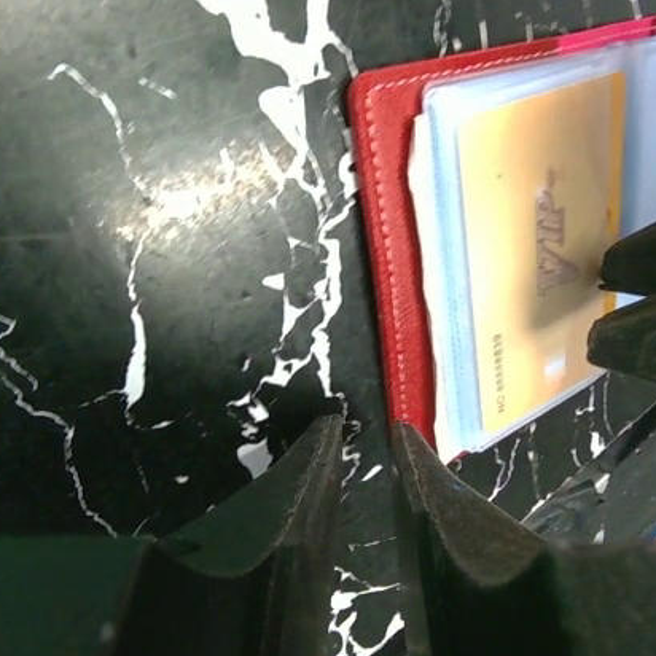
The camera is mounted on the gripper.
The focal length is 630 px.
Input: Scanning the camera image from right to left, does the tan-orange credit card seen at (540, 155) show up later than the gripper?
Output: no
Input: Which direction of camera yaw, right or left, would bring the tan-orange credit card seen at (540, 155) closer to the middle of the image?
Output: right
